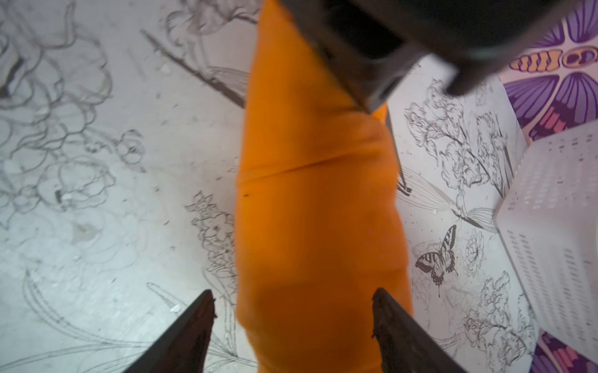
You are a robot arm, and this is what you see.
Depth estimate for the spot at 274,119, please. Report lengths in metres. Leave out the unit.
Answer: 0.117
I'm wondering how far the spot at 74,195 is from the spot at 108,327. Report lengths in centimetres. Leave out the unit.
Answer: 7.5
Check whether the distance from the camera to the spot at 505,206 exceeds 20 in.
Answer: no
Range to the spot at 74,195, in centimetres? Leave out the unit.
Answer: 11.8
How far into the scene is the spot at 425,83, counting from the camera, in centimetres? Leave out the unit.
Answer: 25.7
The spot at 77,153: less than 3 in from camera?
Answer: no
